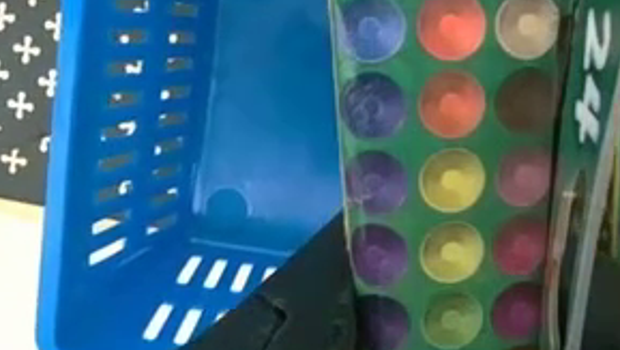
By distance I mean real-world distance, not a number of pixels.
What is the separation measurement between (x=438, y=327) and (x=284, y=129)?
0.396 feet

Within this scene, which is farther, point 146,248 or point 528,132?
point 146,248

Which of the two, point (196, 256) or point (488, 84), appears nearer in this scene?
point (488, 84)

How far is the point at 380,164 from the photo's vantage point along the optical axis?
0.245 ft

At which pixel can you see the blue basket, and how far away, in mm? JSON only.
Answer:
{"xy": [134, 48], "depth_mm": 156}

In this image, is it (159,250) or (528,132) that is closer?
(528,132)

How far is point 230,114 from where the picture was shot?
195 millimetres

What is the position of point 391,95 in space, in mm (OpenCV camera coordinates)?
(9, -8, 72)

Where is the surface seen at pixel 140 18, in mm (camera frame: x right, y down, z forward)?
(-37, -35, 156)

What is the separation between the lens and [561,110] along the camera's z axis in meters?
0.07

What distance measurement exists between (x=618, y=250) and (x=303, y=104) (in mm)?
115

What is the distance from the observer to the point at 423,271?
7.7 cm

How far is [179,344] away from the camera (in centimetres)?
16.2

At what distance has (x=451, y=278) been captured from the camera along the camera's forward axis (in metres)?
0.08

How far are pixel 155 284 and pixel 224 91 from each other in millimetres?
54

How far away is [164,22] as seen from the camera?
0.541ft

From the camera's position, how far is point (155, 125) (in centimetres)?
17.3

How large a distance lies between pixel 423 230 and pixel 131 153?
0.343 ft

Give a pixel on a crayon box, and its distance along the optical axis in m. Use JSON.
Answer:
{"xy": [453, 155], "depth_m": 0.073}
